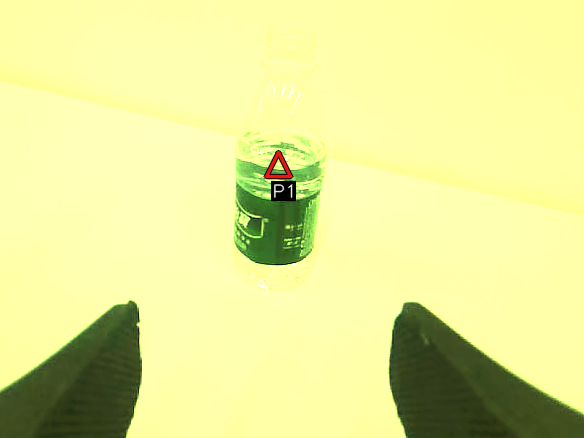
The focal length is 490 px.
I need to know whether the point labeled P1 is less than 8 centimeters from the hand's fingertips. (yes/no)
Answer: No
